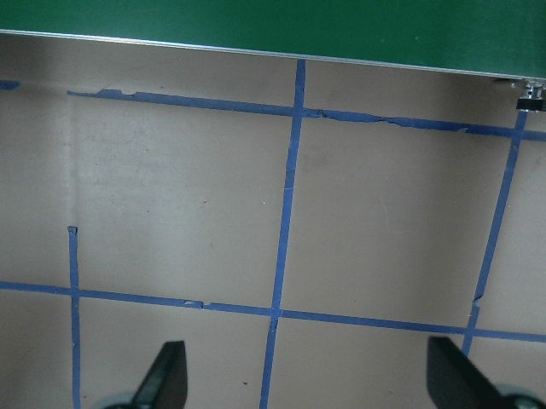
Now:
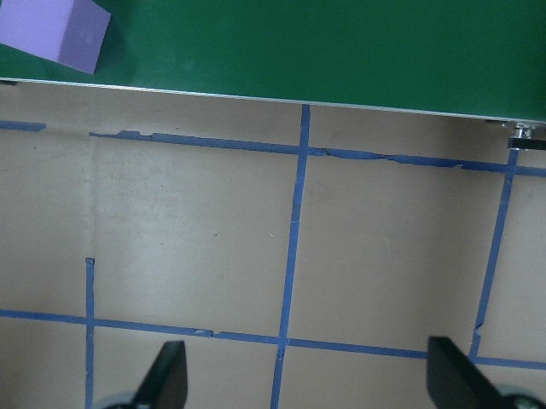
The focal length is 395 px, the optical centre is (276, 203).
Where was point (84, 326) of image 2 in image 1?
[68, 297]
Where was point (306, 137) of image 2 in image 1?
[301, 97]
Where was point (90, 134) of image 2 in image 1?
[68, 93]
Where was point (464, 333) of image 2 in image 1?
[463, 305]
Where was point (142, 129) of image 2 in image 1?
[124, 88]
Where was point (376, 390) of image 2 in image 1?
[371, 362]
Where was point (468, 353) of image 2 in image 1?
[466, 325]
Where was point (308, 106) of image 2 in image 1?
[303, 62]
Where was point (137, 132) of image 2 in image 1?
[119, 91]
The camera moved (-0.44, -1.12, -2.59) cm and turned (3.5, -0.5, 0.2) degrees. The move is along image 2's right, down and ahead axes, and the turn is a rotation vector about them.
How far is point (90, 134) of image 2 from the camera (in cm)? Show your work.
In image 1: (68, 93)
Lens distortion: small
Corrected for the turn = (68, 93) rotated by (-3.5, 0.5, -0.2) degrees = (75, 120)
Shift in x = 75 − 90 = -15 px
Pixels from centre = 75 − 276 = -201 px
Depth = (focal length × move right − pixels from centre × move ahead) / shift = (395 × (-0.44) − (-201) × (-2.59)) / (-15) = (-173.8 − 520.59) / (-15) = -694.39 / (-15) = 46.3 cm
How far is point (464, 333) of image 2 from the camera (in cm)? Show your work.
In image 1: (463, 305)
Lens distortion: small
Corrected for the turn = (463, 305) rotated by (-3.5, 0.5, -0.2) degrees = (471, 331)
Shift in x = 471 − 464 = 7 px, too small to triangulate
Depth ≈ 49.1 cm
